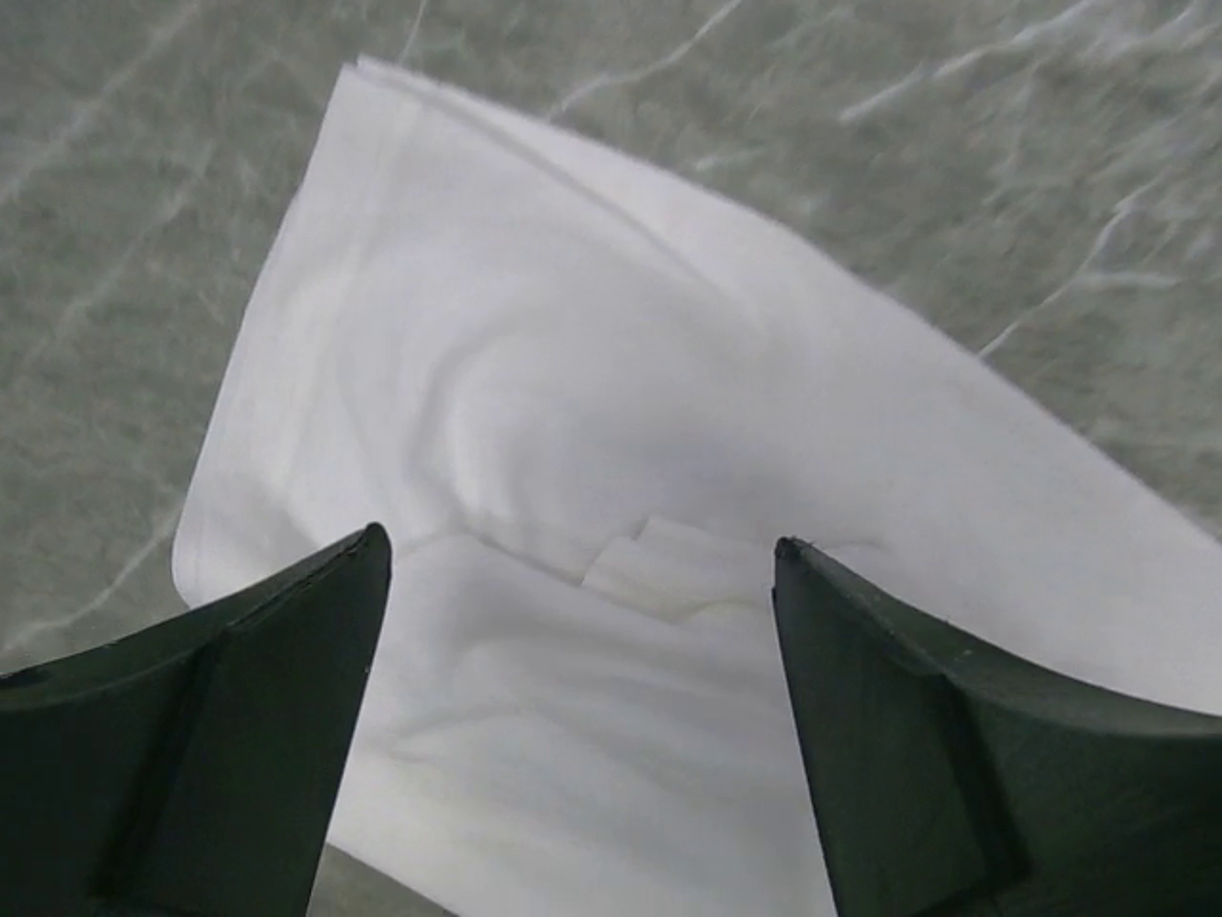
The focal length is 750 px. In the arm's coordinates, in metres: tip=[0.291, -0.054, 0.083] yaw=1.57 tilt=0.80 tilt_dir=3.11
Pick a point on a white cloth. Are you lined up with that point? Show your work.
White cloth: at (520, 348)
Going straight down, the gripper lands at: (583, 502)
Offset right in the image ~ -0.019 m
Offset up in the image ~ 0.045 m
Image right, in the arm's axes = (cos(yaw), sin(yaw)) = (cos(1.57), sin(1.57)) = (0.001, 1.000)
Image up, in the arm's axes = (-sin(yaw), cos(yaw)) = (-1.000, 0.001)
Move = offset right * image right + offset up * image up = -0.019 * (0.001, 1.000) + 0.045 * (-1.000, 0.001) = (-0.045, -0.019) m
Target = tip + move = (0.291, -0.054) + (-0.045, -0.019) = (0.246, -0.073) m
Length of the move = sqrt((-0.045)**2 + (-0.019)**2) = 0.049 m
Lined up (within 0.02 m)? 0.049 >= 0.02, so no
